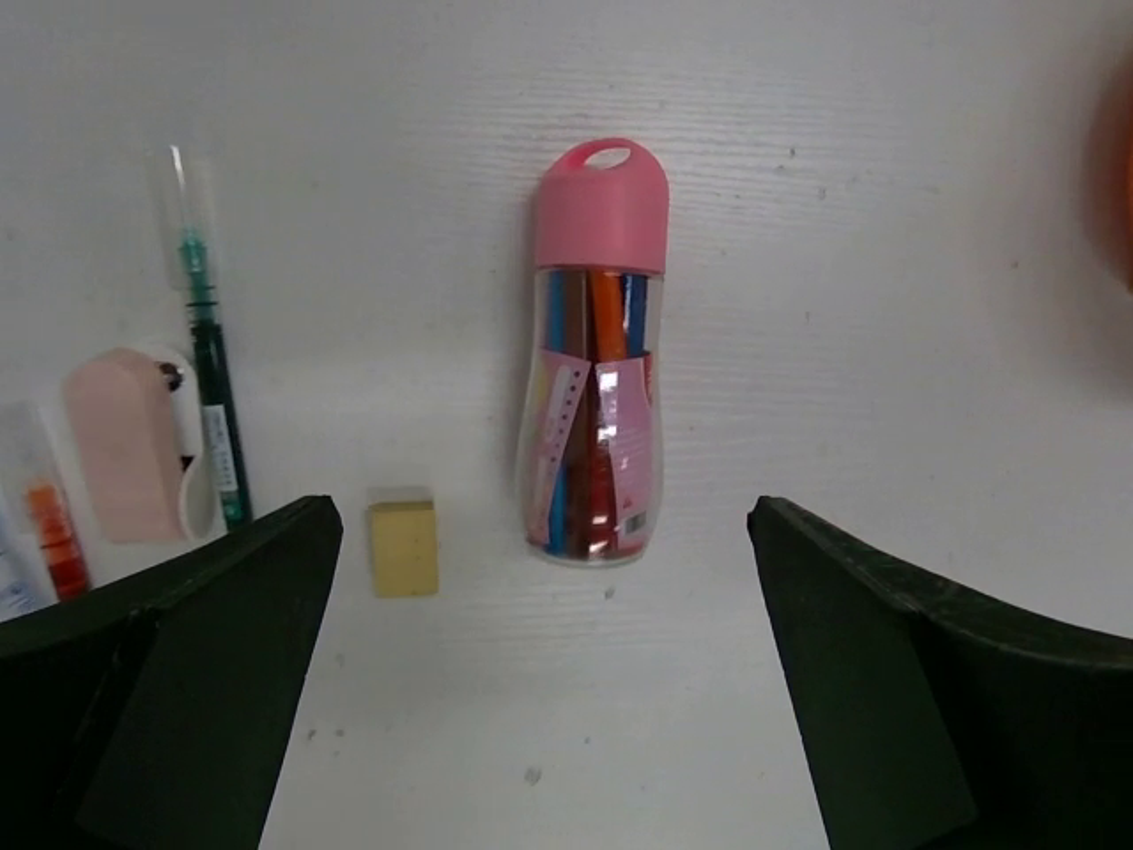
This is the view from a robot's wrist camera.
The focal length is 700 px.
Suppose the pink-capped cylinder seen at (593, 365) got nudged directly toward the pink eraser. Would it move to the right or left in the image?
left

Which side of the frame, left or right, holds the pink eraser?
left

